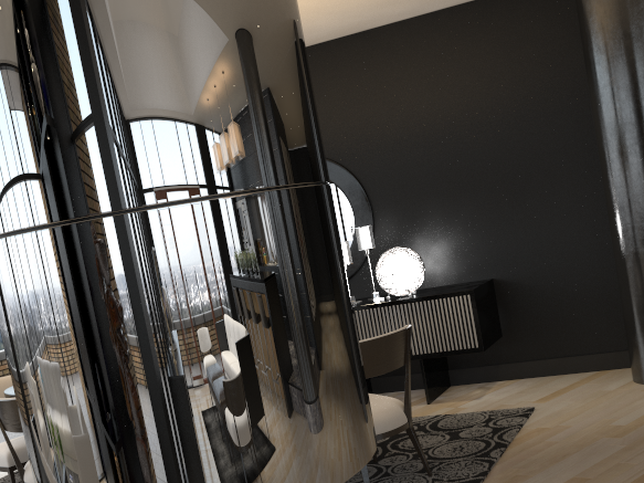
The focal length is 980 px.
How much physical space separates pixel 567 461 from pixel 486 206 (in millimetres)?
2691

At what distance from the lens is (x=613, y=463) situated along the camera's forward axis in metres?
4.71

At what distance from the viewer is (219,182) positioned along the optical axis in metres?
1.74

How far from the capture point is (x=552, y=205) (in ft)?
23.1

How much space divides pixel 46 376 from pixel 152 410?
7.6 inches

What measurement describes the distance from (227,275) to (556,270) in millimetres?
5635

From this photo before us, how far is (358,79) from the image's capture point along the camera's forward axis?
7.49 meters

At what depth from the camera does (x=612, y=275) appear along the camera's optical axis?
6.91 m

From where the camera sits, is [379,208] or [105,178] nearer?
[105,178]

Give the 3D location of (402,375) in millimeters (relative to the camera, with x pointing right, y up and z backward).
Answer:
(626, -1040, -7551)

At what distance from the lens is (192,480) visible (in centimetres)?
166

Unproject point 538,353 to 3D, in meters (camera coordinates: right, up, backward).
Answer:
(1.58, -0.82, -7.15)

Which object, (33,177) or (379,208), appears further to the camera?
(379,208)

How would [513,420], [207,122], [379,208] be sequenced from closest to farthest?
[207,122], [513,420], [379,208]

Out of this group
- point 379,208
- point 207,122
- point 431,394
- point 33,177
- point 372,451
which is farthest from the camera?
point 379,208

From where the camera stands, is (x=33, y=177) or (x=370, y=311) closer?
(x=33, y=177)

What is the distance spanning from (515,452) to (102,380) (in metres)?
3.95

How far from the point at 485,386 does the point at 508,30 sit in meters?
2.53

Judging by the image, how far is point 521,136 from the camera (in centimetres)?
707

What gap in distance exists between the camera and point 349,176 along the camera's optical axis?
7.55m

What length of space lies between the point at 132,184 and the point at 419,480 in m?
3.65

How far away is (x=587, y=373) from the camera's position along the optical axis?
22.9ft

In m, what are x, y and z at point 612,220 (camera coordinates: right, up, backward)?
(1.85, 0.13, -6.35)
